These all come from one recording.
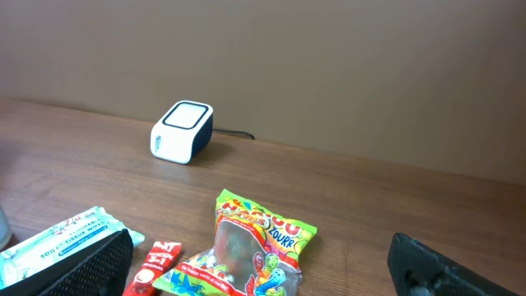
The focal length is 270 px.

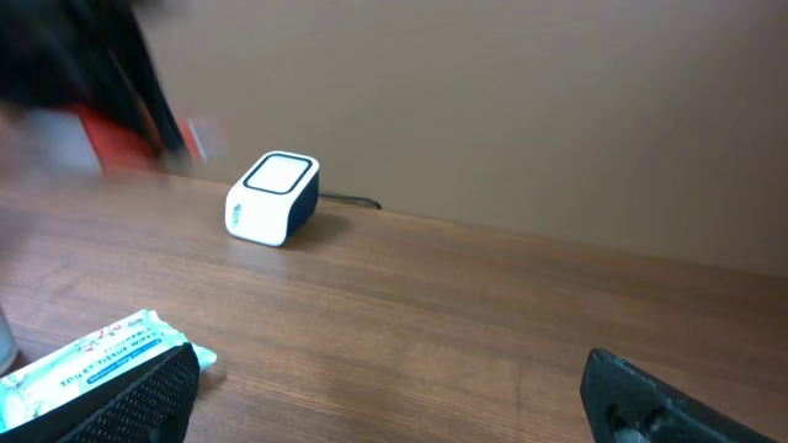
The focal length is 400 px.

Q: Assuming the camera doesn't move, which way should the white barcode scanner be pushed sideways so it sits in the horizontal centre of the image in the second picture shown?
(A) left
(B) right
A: B
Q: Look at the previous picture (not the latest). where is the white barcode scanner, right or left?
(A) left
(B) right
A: A
